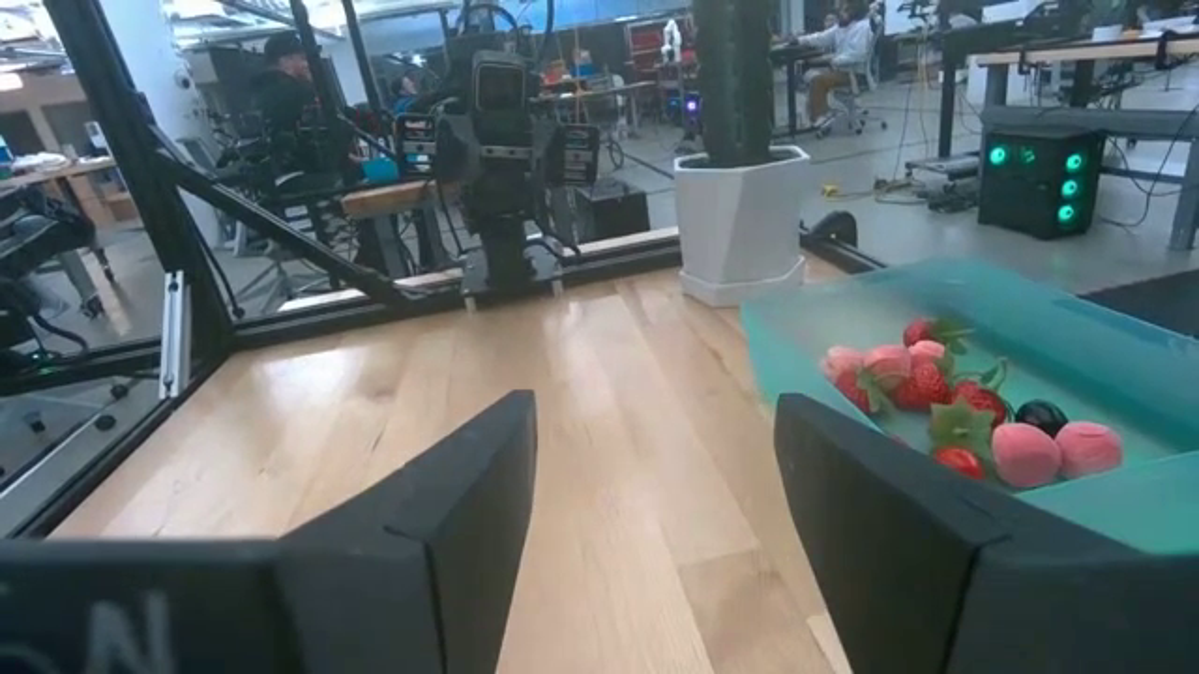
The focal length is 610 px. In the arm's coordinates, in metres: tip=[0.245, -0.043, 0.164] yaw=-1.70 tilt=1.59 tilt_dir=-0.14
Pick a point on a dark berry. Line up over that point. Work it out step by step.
Dark berry: at (1040, 420)
Where the gripper would land: below the picture
Gap right in the picture ≈ 0.223 m
Gap up in the picture ≈ 0.210 m
Picture right, in the arm's axes = (cos(yaw), sin(yaw)) = (cos(-1.70), sin(-1.70)) = (-0.129, -0.992)
Picture up, in the arm's axes = (-sin(yaw), cos(yaw)) = (0.992, -0.129)
Move = gap right × picture right + gap up × picture up = 0.223 × (-0.129, -0.992) + 0.210 × (0.992, -0.129) = (0.180, -0.248) m
Target = tip + move = (0.245, -0.043) + (0.180, -0.248) = (0.425, -0.291) m
Length of the move = √(0.180² + (-0.248)²) = 0.306 m
Lined up before moving (within 0.02 m)? 0.306 ≥ 0.02, so no
